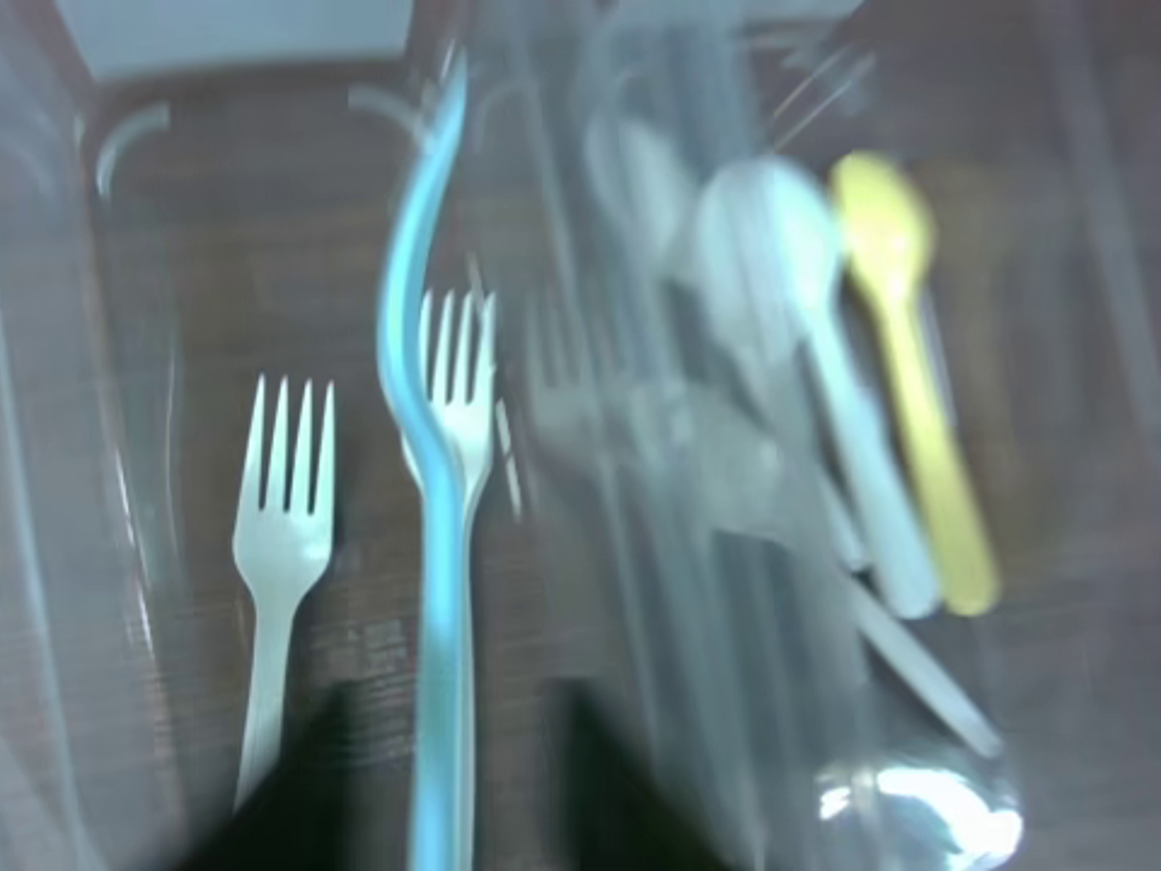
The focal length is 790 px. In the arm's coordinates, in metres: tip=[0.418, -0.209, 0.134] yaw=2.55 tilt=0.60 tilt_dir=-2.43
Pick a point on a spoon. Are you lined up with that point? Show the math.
Spoon: pixel (886, 218)
Spot straight below the gripper: (376, 606)
Gap right in the image ~ 0.166 m
Gap up in the image ~ 0.127 m
Image right, in the arm's axes = (cos(yaw), sin(yaw)) = (cos(2.55), sin(2.55)) = (-0.830, 0.558)
Image up, in the arm's axes = (-sin(yaw), cos(yaw)) = (-0.558, -0.830)
Move = gap right * image right + gap up * image up = 0.166 * (-0.830, 0.558) + 0.127 * (-0.558, -0.830) = (-0.209, -0.013) m
Target = tip + move = (0.418, -0.209) + (-0.209, -0.013) = (0.209, -0.222) m
Length of the move = sqrt((-0.209)**2 + (-0.013)**2) = 0.209 m
Lined up (within 0.02 m)? 0.209 >= 0.02, so no
